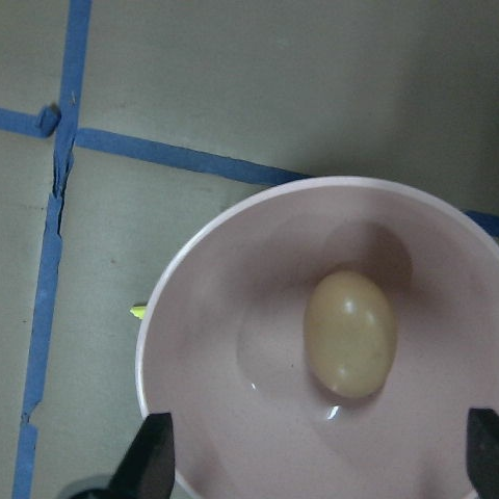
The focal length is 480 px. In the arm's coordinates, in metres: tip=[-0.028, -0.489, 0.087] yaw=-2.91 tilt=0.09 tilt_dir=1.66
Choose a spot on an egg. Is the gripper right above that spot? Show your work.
Egg: pixel (349, 316)
Where the gripper would land: (308, 349)
Gap right in the picture ≈ 0.019 m
Gap up in the picture ≈ 0.018 m
Picture right, in the arm's axes = (cos(yaw), sin(yaw)) = (cos(-2.91), sin(-2.91)) = (-0.973, -0.230)
Picture up, in the arm's axes = (-sin(yaw), cos(yaw)) = (0.230, -0.973)
Move = gap right · picture right + gap up · picture up = 0.019 · (-0.973, -0.230) + 0.018 · (0.230, -0.973) = (-0.014, -0.022) m
Target = tip + move = (-0.028, -0.489) + (-0.014, -0.022) = (-0.042, -0.511) m
Length of the move = √((-0.014)² + (-0.022)²) = 0.026 m
Lined up (within 0.02 m)? 0.026 ≥ 0.02, so no
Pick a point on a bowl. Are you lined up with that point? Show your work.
Bowl: pixel (261, 431)
Where the gripper would land: (308, 349)
Gap right in the picture ≈ -0.022 m
Gap up in the picture ≈ -0.044 m
Picture right, in the arm's axes = (cos(yaw), sin(yaw)) = (cos(-2.91), sin(-2.91)) = (-0.973, -0.230)
Picture up, in the arm's axes = (-sin(yaw), cos(yaw)) = (0.230, -0.973)
Move = gap right · picture right + gap up · picture up = -0.022 · (-0.973, -0.230) + (-0.044) · (0.230, -0.973) = (0.011, 0.048) m
Target = tip + move = (-0.028, -0.489) + (0.011, 0.048) = (-0.017, -0.441) m
Length of the move = √(0.011² + 0.048²) = 0.049 m
Lined up (within 0.02 m)? 0.049 ≥ 0.02, so no
